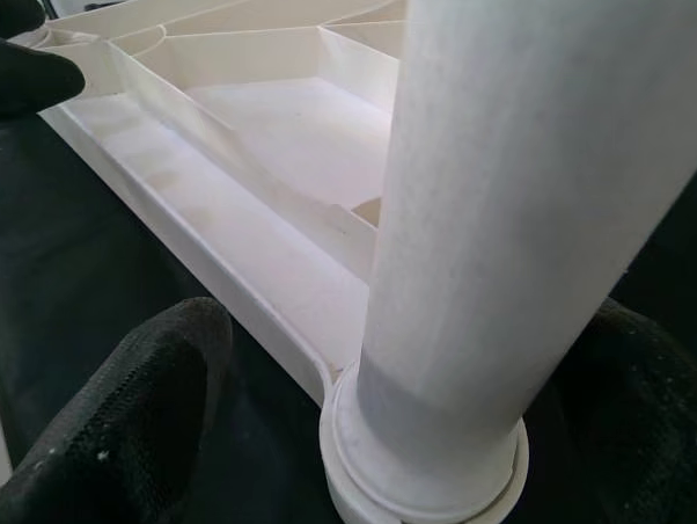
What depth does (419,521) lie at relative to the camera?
8.7cm

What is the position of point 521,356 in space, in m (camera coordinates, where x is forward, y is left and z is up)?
(0.068, -0.025, -0.014)

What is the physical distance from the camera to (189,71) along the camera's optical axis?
291 millimetres

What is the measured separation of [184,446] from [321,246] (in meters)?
0.11

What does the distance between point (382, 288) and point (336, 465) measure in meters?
0.04

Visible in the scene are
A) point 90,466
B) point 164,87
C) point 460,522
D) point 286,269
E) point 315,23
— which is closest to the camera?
point 90,466

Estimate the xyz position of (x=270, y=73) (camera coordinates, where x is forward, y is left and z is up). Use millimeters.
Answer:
(299, 50, 121)

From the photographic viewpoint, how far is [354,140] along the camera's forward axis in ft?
0.80

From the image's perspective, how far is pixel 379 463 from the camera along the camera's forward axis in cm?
8.5

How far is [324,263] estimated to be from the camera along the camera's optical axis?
174 millimetres

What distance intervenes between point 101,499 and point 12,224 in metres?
0.22

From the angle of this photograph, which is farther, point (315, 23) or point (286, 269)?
point (315, 23)

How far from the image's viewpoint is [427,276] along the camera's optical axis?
0.06m

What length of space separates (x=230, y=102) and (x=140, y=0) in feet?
0.34

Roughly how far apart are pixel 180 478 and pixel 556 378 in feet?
0.20

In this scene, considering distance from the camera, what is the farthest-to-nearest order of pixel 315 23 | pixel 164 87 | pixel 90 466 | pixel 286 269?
1. pixel 315 23
2. pixel 164 87
3. pixel 286 269
4. pixel 90 466

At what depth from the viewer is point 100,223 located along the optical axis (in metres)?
0.23

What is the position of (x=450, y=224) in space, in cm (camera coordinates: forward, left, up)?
(5.6, -1.2, 0.4)

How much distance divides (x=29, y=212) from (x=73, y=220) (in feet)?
0.08

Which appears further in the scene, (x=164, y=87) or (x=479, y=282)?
(x=164, y=87)

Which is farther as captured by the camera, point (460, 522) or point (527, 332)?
point (460, 522)

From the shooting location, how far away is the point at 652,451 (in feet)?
0.21

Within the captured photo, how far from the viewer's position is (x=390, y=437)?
81mm
